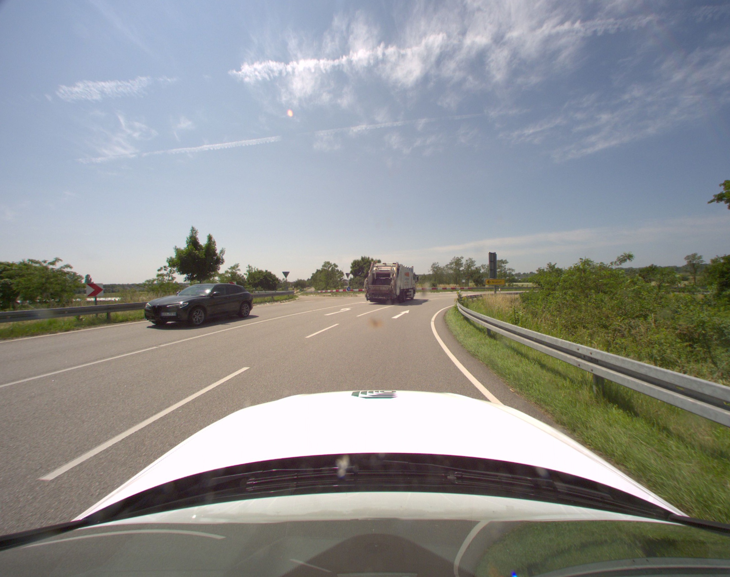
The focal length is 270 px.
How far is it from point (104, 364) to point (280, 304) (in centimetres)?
1550

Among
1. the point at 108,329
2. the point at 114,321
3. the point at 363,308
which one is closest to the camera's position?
the point at 108,329

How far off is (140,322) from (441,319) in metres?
12.9

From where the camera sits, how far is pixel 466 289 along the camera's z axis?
171ft

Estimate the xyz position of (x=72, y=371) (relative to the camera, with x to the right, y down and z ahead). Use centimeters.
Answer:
(-550, 153, 505)

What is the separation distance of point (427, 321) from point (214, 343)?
8219mm

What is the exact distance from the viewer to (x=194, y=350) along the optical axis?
22.3 feet

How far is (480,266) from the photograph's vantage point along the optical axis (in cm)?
6186

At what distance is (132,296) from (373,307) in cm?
1597

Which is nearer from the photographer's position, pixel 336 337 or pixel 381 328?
pixel 336 337

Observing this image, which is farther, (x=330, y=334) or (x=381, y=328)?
(x=381, y=328)

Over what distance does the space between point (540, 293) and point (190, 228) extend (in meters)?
29.7

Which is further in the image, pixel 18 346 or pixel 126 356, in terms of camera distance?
pixel 18 346

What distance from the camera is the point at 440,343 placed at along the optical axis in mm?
7351

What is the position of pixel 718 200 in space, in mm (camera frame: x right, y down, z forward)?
(33717, -8258, 26432)

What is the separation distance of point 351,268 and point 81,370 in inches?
2554

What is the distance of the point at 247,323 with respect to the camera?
11271mm

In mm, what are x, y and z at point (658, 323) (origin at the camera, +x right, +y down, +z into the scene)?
(6818, 846, 6466)

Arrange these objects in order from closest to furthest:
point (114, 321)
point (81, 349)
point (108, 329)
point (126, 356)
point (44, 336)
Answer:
point (126, 356) → point (81, 349) → point (44, 336) → point (108, 329) → point (114, 321)

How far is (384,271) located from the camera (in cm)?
2334

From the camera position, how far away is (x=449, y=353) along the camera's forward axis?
623 centimetres

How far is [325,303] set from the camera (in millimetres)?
22464

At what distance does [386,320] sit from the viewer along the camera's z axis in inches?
493
